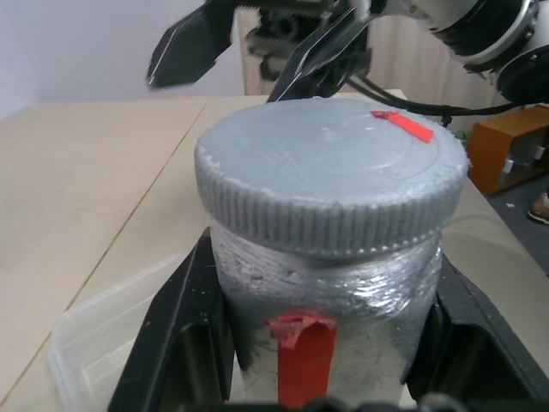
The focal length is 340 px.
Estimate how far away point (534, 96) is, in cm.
26.8
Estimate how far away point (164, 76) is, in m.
0.13
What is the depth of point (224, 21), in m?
0.16
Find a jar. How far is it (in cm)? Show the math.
Pixel: (273, 160)
Edge pixels: (214, 251), (440, 251)
Size in pixels = 440 - 214 = 226 px
True size: about 4.1 cm
Distance = focal length * true size / size in pixels = 340 * 4.1 / 226 = 6.2 cm
